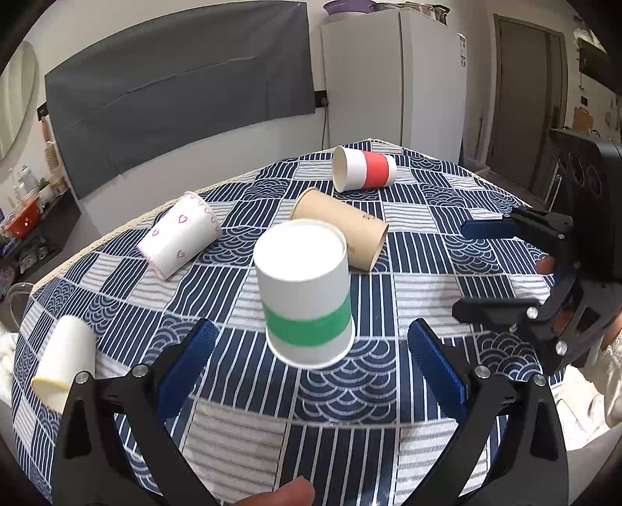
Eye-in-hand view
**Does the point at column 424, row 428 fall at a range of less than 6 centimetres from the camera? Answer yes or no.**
no

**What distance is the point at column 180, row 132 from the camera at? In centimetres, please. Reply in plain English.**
The distance from the camera to the point at column 180, row 132 is 75.3 centimetres.

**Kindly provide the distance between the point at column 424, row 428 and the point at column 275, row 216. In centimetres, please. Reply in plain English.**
Measured in 3D, the distance from the point at column 424, row 428 to the point at column 275, row 216 is 30.0 centimetres.

